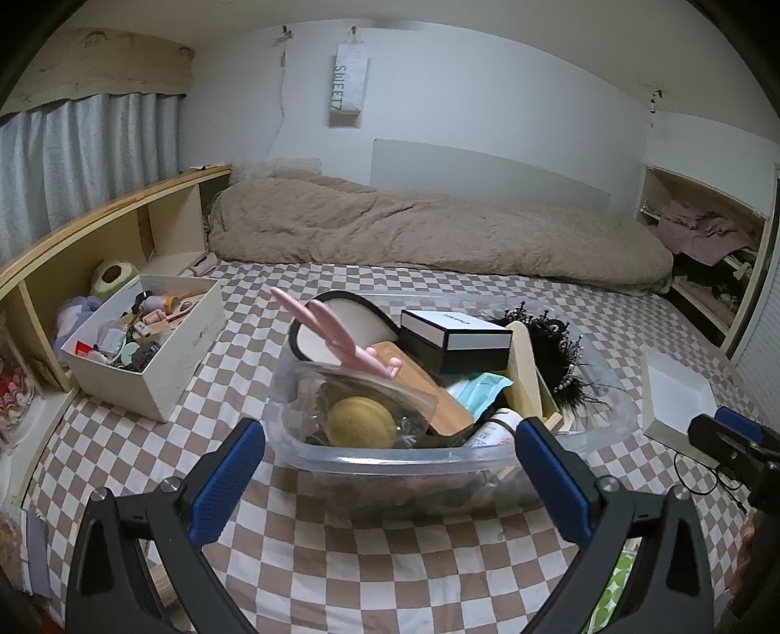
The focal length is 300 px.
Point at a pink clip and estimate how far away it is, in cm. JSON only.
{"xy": [337, 337], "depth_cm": 22.0}
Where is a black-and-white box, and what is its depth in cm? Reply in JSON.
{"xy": [456, 339], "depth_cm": 29.7}
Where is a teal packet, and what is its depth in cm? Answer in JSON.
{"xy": [480, 390], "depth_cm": 30.8}
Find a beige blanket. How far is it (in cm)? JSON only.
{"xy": [439, 234], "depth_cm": 94.7}
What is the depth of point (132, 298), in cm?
52.0
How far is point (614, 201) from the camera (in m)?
1.078
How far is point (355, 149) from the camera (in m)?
1.018
